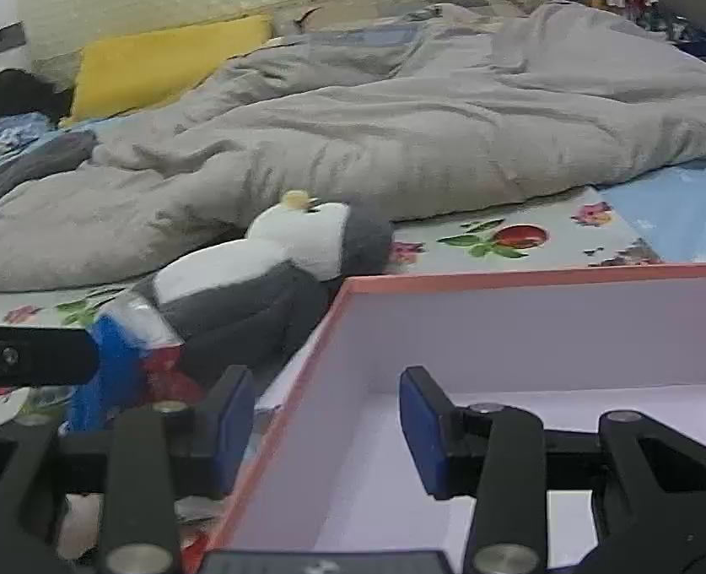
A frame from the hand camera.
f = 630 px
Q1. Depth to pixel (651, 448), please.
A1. Estimated at 90 millimetres.

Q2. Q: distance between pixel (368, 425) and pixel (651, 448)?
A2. It comes to 434 millimetres.

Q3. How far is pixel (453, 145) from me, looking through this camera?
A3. Maybe 782 millimetres.

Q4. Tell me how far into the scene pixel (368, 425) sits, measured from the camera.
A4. 513 millimetres from the camera.

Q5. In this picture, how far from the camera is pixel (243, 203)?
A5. It's about 777 millimetres away.

